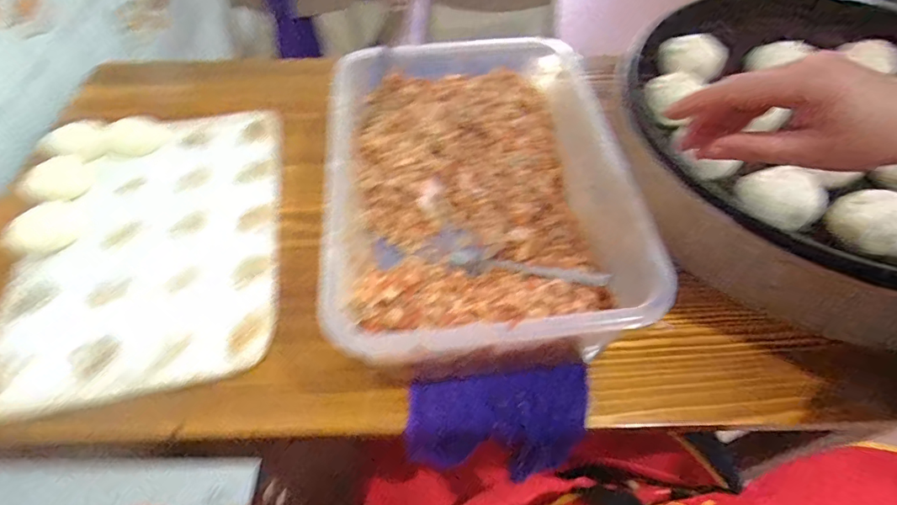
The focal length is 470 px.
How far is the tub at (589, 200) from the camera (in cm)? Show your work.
Edge pixels: (317, 283), (678, 283)
Physical size ≈ 38.5 cm
Apparent size = 678 − 317 = 361 px
Distance = focal length × physical size ÷ apparent size = 470 × 38.5 ÷ 361 = 50.1 cm
